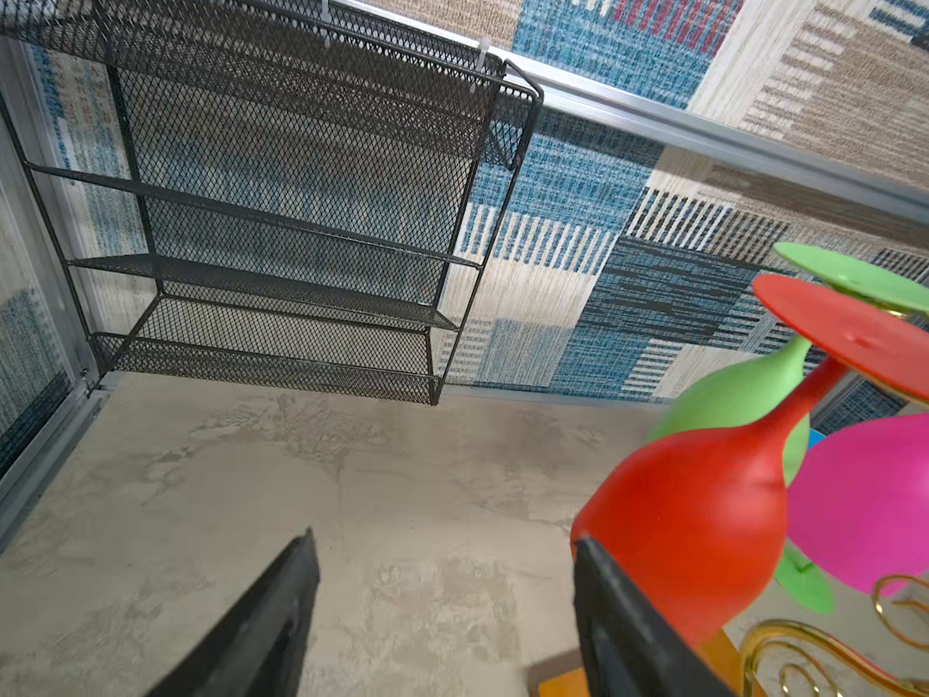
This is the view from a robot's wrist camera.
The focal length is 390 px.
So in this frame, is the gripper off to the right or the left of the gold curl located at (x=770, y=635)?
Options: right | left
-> left
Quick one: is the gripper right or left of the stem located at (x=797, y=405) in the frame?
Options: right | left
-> left
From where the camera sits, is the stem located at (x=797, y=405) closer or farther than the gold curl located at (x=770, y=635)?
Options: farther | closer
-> closer
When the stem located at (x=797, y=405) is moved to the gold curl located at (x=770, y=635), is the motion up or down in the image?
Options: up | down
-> down
